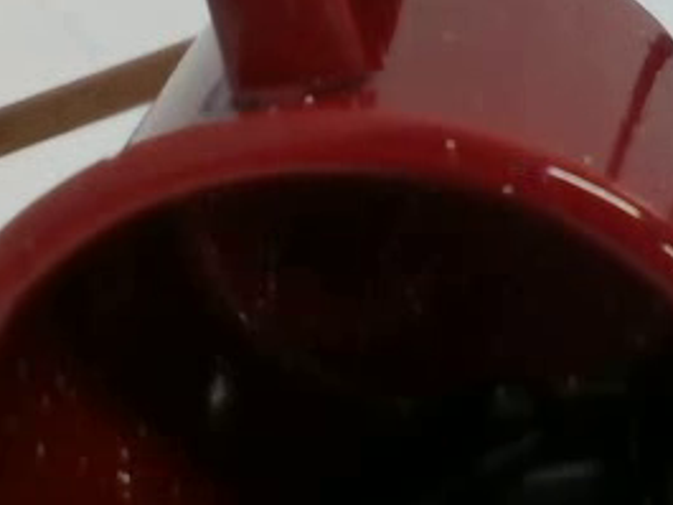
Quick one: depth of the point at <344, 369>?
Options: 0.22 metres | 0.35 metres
0.22 metres

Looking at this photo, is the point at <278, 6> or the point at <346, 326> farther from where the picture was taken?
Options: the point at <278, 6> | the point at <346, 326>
the point at <346, 326>

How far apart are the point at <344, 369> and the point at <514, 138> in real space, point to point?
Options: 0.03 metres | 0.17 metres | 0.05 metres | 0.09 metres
0.09 metres

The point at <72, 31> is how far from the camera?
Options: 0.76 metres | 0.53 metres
0.53 metres

